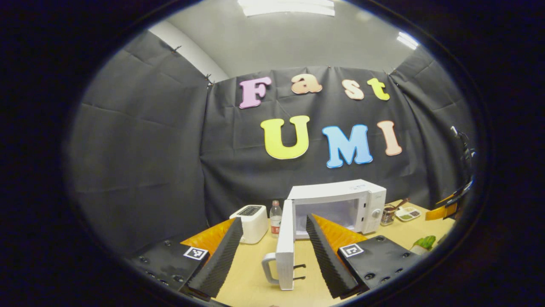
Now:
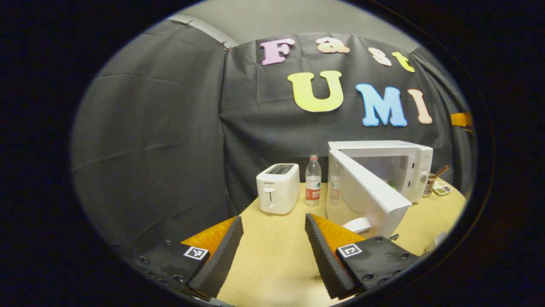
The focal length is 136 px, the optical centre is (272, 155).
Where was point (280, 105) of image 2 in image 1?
[253, 152]
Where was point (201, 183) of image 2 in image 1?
[185, 216]
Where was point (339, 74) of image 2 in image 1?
[307, 119]
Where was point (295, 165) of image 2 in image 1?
[263, 207]
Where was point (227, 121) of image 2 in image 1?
[207, 164]
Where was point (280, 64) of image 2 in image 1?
[255, 108]
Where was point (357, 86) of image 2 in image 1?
[323, 129]
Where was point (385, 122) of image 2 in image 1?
[349, 162]
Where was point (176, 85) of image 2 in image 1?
[163, 129]
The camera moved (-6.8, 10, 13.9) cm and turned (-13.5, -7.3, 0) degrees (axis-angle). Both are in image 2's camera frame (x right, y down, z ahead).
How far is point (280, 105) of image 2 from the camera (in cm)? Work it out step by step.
Match in image 1: (253, 152)
Lens distortion: too large to triangulate
Depth ≈ 79.4 cm
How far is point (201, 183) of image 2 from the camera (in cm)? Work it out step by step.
Match in image 1: (185, 216)
Lens distortion: too large to triangulate
Depth ≈ 70.1 cm
